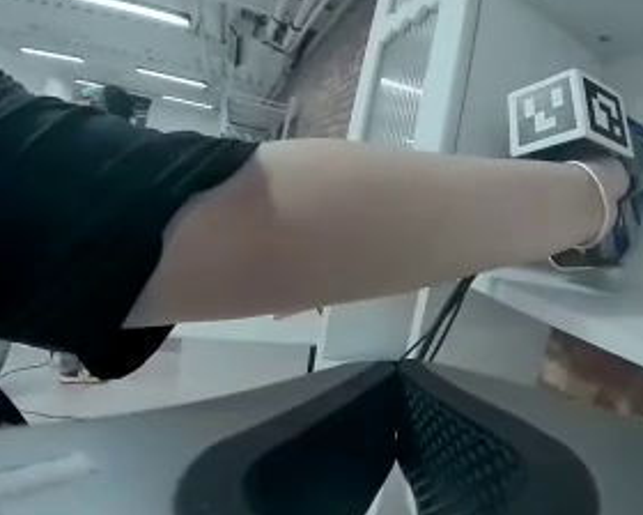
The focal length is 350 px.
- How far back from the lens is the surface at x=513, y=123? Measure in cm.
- 24.2 cm
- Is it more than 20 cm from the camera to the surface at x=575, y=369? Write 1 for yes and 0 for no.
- 1
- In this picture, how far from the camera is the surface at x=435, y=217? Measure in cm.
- 17.0 cm
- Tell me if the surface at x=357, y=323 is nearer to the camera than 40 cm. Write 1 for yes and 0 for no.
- 0
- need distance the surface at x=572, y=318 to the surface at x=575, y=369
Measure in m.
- 0.371 m
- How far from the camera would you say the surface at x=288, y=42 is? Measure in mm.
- 2662 mm
